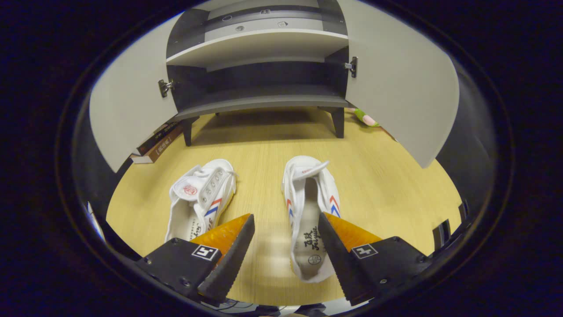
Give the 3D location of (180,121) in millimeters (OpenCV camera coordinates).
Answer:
(-434, -195, 461)

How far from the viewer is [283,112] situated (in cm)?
51.6

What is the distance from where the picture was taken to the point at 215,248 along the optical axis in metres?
0.068

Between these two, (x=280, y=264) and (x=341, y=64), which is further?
(x=341, y=64)

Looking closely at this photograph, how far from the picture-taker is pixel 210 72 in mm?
431

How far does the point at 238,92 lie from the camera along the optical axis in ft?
1.327

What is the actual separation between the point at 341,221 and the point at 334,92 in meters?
0.404

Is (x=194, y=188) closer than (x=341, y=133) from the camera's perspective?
Yes

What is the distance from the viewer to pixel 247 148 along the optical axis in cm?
36.3

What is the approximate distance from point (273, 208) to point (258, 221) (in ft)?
0.119

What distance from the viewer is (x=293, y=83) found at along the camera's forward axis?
47.2 centimetres

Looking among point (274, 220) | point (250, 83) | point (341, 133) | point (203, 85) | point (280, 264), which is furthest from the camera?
point (250, 83)

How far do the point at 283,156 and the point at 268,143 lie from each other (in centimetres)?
7.1

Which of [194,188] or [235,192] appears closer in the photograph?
[194,188]

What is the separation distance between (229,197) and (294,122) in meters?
0.341

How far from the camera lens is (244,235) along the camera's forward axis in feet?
0.354

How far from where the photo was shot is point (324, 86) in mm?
439

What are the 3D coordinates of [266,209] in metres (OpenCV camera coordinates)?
(-0.028, 0.093, 0.229)

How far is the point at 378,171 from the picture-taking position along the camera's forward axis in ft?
0.887

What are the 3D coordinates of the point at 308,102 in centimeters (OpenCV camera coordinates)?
(6.1, -15.5, 29.6)

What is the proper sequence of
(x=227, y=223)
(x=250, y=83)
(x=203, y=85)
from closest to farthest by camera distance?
(x=227, y=223)
(x=203, y=85)
(x=250, y=83)

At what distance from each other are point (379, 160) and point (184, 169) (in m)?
0.508

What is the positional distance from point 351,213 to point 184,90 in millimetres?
565
